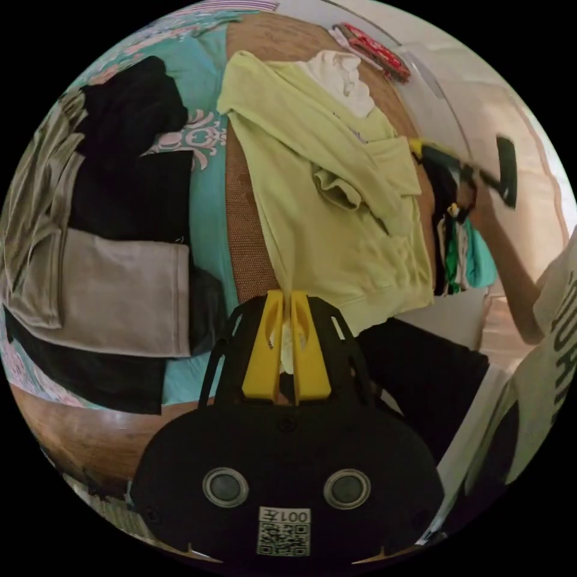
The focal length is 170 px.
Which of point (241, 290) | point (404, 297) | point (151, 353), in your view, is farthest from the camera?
point (404, 297)

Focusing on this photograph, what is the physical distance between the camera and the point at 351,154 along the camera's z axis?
20.9 centimetres

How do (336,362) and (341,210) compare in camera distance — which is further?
(341,210)

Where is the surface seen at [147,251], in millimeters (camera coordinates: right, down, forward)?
(-132, -38, 120)

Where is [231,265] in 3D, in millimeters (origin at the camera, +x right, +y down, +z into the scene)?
(-65, -30, 178)

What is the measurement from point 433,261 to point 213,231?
72.2 centimetres

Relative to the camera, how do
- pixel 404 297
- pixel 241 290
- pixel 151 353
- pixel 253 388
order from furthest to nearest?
1. pixel 404 297
2. pixel 241 290
3. pixel 151 353
4. pixel 253 388

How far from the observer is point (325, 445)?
0.040 m

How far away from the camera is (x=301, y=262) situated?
0.217m

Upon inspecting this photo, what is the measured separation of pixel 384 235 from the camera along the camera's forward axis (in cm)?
30.8

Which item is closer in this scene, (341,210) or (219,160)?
(219,160)

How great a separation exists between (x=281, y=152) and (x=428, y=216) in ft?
1.992

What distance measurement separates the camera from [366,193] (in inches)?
9.33

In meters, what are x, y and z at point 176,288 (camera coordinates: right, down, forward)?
(-0.105, -0.005, 0.135)

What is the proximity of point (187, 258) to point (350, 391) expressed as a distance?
0.160 metres

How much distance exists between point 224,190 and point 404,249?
0.399 meters

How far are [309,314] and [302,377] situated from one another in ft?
0.134

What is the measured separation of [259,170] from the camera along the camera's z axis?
16.6 cm

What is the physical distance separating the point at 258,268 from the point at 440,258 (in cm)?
74.1

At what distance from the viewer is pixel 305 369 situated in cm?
7.1

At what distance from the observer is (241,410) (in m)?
0.049

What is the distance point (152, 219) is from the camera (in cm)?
12.7
